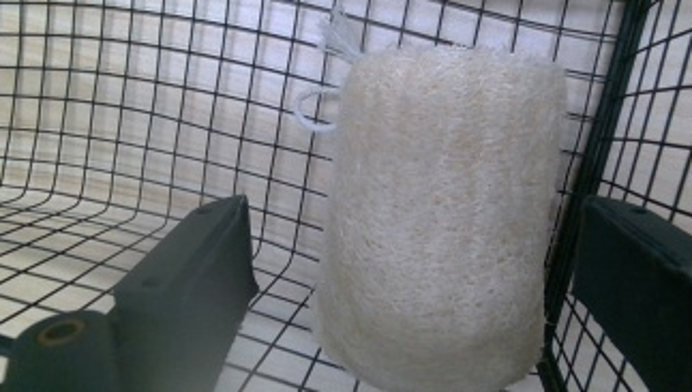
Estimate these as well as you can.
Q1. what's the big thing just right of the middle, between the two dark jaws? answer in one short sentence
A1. it's a pale beige loofah with a white string loop.

Q2. depth of the loofah seen at (444,217)
Reply in plain English.
A2. Around 101 mm.

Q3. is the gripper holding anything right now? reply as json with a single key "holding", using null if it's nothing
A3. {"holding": null}

Q4. Judging from the image, how far is the loofah seen at (444,217) from the spot at pixel (200,193)? Reply in plain English.
A4. Around 115 mm.

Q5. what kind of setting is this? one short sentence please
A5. it's the inside of a black wire basket, with a pale surface showing through the mesh.

Q6. Who is nearer to the camera, the spot at pixel (337,148) or the spot at pixel (251,176)? Reply in plain English.
A6. That's the spot at pixel (337,148).

Q7. How much farther into the scene does the spot at pixel (86,129) lie than the spot at pixel (433,185)? Reply in plain English.
A7. 93 mm behind.

